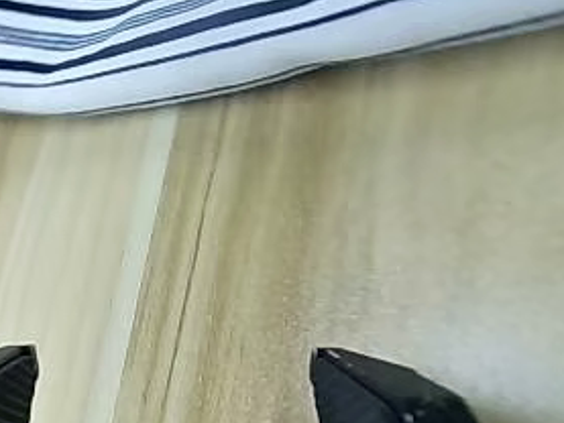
Which of the two, the point at (530, 393) or the point at (279, 342), is further from the camera? Answer: point at (279, 342)
distance from camera to the point at (453, 395) in inches? Number only. Answer: 2.9
How far from the camera would you say the point at (161, 373) is in inches? Number only. Answer: 5.6
What's the camera's distance to the point at (31, 251) in inches? Number only. Answer: 7.3
Give an estimate of the distance between the point at (161, 373) and the point at (31, 251). Answer in inches. Number only. Answer: 2.9
